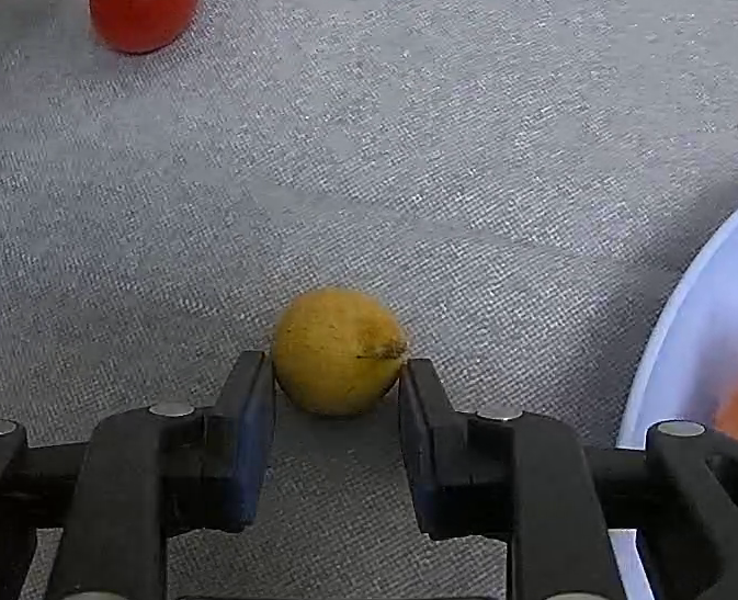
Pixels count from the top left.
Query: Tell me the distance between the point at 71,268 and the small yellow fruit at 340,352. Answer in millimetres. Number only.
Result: 88
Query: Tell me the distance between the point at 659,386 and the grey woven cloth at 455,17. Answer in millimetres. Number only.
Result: 126
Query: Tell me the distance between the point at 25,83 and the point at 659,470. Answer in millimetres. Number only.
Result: 210
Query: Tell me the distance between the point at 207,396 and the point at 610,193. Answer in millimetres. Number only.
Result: 109
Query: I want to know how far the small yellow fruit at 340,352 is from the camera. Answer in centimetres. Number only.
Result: 14.6
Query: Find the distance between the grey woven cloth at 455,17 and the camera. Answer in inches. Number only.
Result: 8.9
